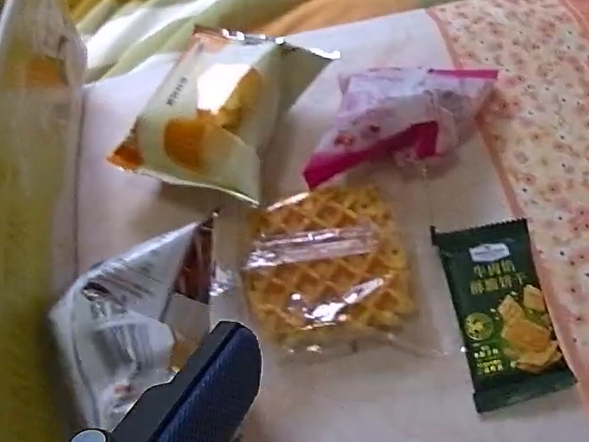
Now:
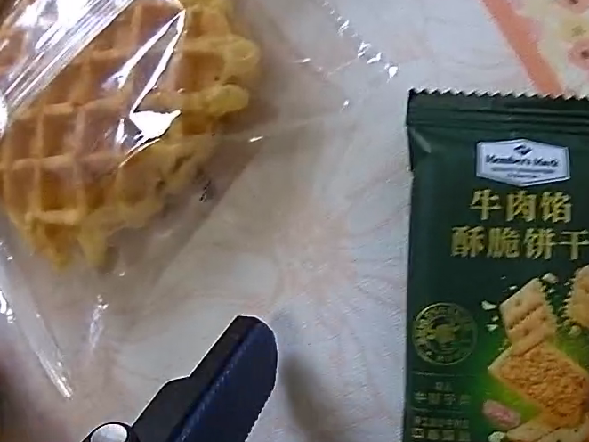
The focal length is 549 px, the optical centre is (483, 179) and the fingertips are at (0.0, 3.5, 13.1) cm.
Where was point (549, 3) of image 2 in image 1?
[560, 262]
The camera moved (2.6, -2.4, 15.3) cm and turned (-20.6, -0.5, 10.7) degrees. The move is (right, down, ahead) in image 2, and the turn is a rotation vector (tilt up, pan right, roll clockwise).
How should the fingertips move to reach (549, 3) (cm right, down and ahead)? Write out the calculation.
Match in image 1: (560, 262)
Lens distortion: too large to triangulate
Depth by eye ≈ 13.6 cm
Right of the camera ≈ 1.7 cm
Down from the camera ≈ -4.5 cm
From the fingertips = (right, down, depth) - fingertips = (1.7, -4.5, 13.6) - (0.0, 3.5, 13.1) = (1.7, -8.0, 0.5) cm
Between the fingers? no
